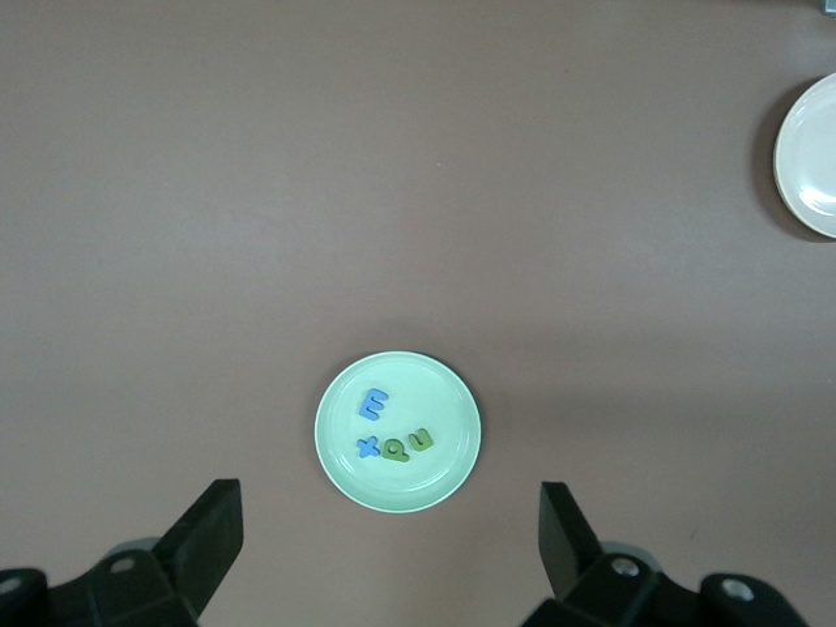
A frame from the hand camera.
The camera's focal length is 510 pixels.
**Question:** The green plate seen at 399,430 — how wide is it in reality, in centimeters? A rough figure will do. Answer in JSON.
**Answer:** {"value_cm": 20}

**Question:** Depth of the cream-white plate seen at 805,146 from the viewer, in centimeters? A rough figure will do. Answer in JSON.
**Answer:** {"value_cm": 60}

**Question:** I want to know how far the green plate seen at 399,430 is from the cream-white plate seen at 805,146. Give it in centimeters. A rough figure will do. Answer in JSON.
**Answer:** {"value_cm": 59}

**Question:** Please tell me the depth of the green plate seen at 399,430 as seen from the camera. Give it in centimeters. A rough figure will do. Answer in JSON.
**Answer:** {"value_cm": 63}

